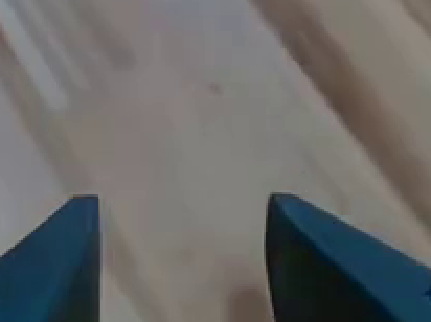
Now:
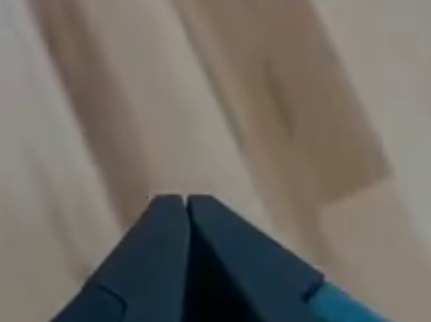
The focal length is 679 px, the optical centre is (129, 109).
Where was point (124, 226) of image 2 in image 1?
[403, 199]
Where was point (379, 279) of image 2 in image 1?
out of view
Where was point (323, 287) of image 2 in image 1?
on the gripper
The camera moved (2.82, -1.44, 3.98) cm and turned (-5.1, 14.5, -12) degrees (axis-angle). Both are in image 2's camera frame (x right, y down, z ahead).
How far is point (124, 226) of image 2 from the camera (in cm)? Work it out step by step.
Match in image 1: (403, 199)
Lens distortion: small
With the camera's turn undone = (403, 199) rotated by (5.1, -14.5, 12) degrees = (201, 168)
Shift in x = 201 - 124 = 77 px
Pixels from centre = 201 - 129 = 72 px
Depth = (focal length * move right - pixels from centre * move ahead) / shift = (679 * 2.82 - 72 * 3.98) / 77 = (1914.78 - 286.56) / 77 = 1628.22 / 77 = 21.1 cm
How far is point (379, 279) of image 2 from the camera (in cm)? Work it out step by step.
Match in image 1: out of view, so can't triangulate
Depth by eye: about 21.3 cm
